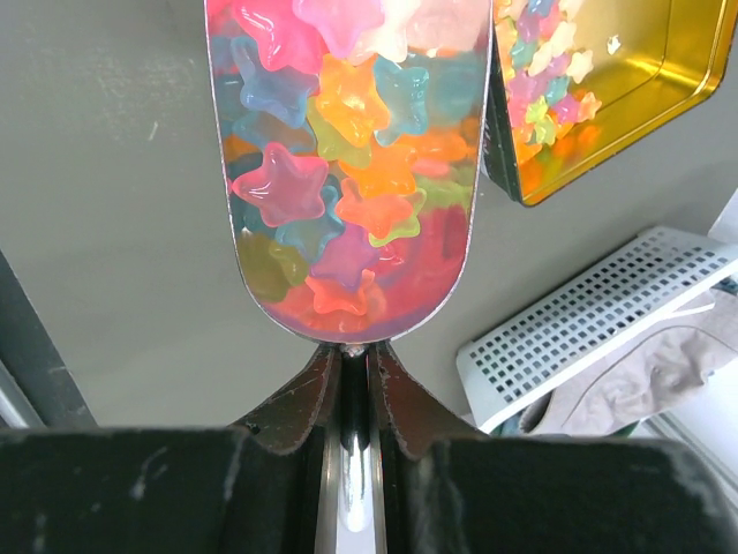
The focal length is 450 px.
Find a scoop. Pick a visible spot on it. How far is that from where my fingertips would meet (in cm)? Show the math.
Where the fingertips would meet: at (357, 342), depth ~ 14.9 cm
Scoop: at (349, 106), depth ~ 10.1 cm
Forward = object depth - fingertip depth = 10.1 - 14.9 = -4.8 cm
Right of the fingertips ~ -0.1 cm
Down from the fingertips ~ -5.9 cm
Straight-line distance = sqrt(forward**2 + right**2 + down**2) = sqrt((-4.8)**2 + (-0.1)**2 + (-5.9)**2) = 7.6 cm
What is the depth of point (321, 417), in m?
0.08
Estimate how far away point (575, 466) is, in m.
0.03
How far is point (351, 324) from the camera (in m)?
0.12
